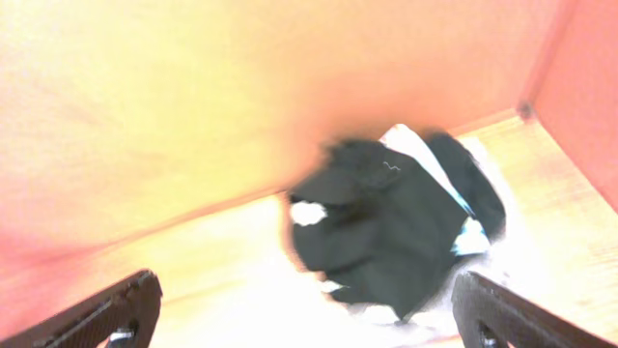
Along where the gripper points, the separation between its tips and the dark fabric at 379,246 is 25.5 centimeters.
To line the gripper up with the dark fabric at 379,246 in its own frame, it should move 9.1 centimeters to the right and 18.1 centimeters down.
